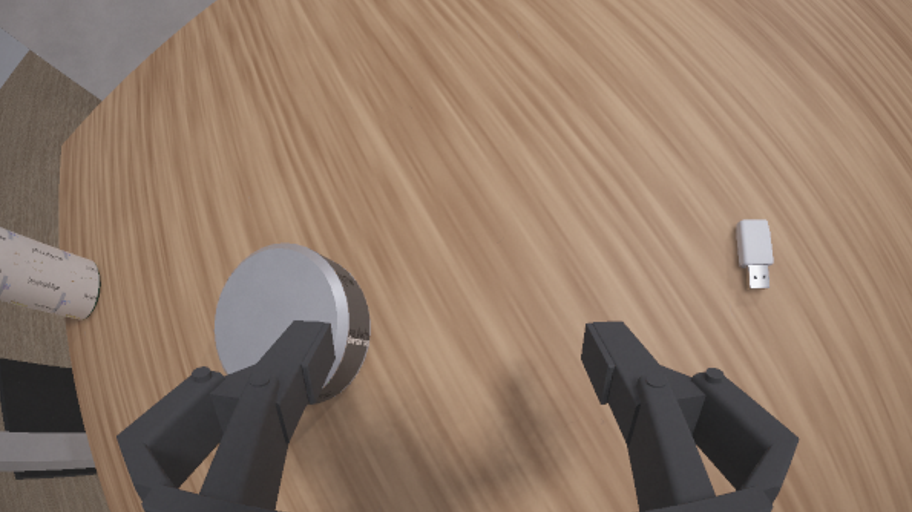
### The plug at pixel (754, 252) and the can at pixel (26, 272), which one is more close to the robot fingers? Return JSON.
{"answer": "plug"}

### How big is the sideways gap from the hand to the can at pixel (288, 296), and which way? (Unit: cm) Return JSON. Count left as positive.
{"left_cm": 8.3}

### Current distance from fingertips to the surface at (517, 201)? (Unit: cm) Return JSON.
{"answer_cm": 12.8}

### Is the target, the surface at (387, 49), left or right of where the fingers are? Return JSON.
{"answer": "left"}

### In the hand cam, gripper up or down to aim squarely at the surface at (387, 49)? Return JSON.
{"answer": "up"}

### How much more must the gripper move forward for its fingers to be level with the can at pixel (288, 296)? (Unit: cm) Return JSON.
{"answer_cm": 8.4}

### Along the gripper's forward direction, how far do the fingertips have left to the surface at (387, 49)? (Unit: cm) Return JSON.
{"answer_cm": 20.4}

